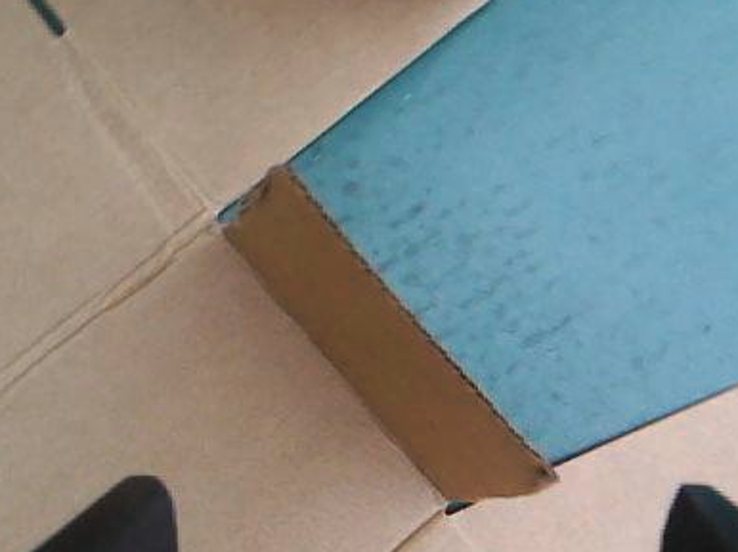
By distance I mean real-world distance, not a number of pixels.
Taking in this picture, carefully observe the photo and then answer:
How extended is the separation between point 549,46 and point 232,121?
0.089m

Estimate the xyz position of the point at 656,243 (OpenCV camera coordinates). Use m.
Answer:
(0.081, -0.009, 0.263)

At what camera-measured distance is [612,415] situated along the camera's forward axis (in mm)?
261

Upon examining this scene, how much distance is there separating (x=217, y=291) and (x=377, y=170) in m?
0.053

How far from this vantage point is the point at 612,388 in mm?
261

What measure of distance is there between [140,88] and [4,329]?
0.232 feet

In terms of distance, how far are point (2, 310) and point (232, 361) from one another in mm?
58

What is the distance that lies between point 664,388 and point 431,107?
0.335 feet

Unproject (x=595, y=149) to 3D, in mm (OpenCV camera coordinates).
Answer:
(63, -35, 262)

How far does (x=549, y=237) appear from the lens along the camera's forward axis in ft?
0.854

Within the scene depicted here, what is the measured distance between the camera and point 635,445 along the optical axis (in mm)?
262

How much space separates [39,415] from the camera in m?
0.245

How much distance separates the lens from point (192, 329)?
0.250 metres

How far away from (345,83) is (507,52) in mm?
46

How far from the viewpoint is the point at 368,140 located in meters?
0.255

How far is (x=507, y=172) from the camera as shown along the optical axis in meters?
0.259

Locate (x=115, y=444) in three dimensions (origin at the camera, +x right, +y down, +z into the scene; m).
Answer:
(-0.065, 0.044, 0.247)

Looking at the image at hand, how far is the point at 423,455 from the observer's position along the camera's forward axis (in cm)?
23.8
